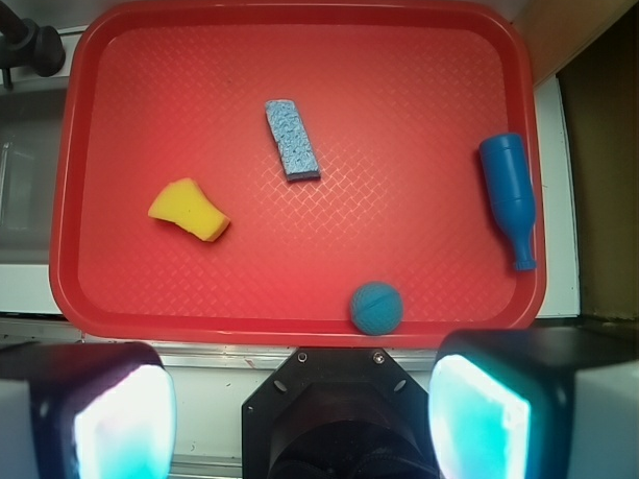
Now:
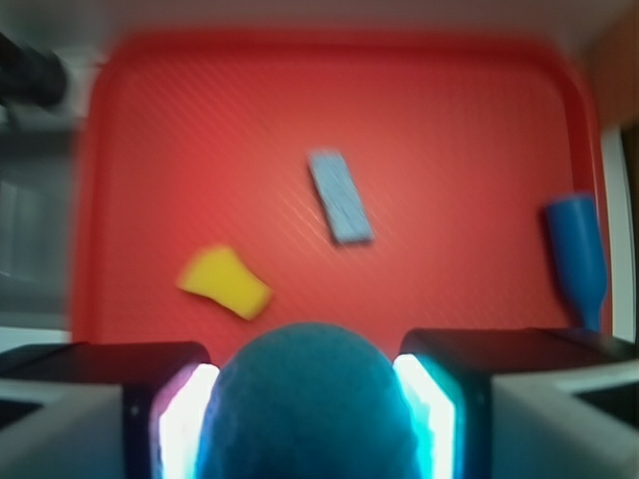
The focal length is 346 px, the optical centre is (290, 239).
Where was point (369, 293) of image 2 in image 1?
[317, 224]
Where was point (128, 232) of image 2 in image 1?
[106, 172]
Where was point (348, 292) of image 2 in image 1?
[299, 223]
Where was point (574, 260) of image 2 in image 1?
[504, 191]
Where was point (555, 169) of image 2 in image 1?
[489, 114]
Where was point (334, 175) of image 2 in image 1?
[284, 119]
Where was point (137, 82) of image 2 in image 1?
[117, 45]
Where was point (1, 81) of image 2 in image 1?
[0, 46]
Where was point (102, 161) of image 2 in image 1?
[85, 112]
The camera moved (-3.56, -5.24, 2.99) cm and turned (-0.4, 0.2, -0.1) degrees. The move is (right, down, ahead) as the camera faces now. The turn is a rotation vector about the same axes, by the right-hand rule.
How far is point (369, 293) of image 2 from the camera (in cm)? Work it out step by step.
In image 1: (317, 224)
Lens distortion: small
Without the rotation = (317, 224) rotated by (0.4, -0.2, 0.1) degrees = (316, 222)
Parallax in y = 222 - 293 = -71 px
Pixels from centre = 222 - 239 = -17 px
Depth = (focal length × move down - pixels from centre × move ahead) / parallax = (346 × (-5.24) - (-17) × 2.99) / (-71) = (-1813.04 - (-50.83)) / (-71) = -1762.21 / (-71) = 24.8 cm
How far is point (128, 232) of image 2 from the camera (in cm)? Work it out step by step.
In image 1: (106, 172)
Lens distortion: small
Without the rotation = (106, 172) rotated by (0.4, -0.2, 0.1) degrees = (104, 169)
Parallax in y = 169 - 232 = -63 px
Pixels from centre = 169 - 239 = -70 px
Depth = (focal length × move down - pixels from centre × move ahead) / parallax = (346 × (-5.24) - (-70) × 2.99) / (-63) = (-1813.04 - (-209.3)) / (-63) = -1603.74 / (-63) = 25.5 cm
